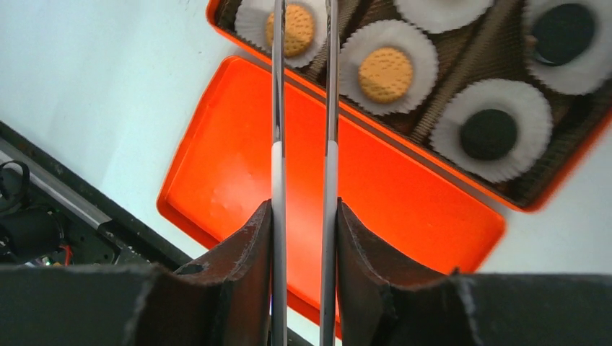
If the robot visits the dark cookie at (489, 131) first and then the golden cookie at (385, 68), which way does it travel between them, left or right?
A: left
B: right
A
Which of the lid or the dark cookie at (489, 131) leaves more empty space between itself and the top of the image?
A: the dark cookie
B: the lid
B
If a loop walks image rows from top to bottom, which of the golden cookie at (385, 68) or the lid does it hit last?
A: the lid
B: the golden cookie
A
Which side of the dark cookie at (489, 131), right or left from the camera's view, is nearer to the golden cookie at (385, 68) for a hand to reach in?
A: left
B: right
A
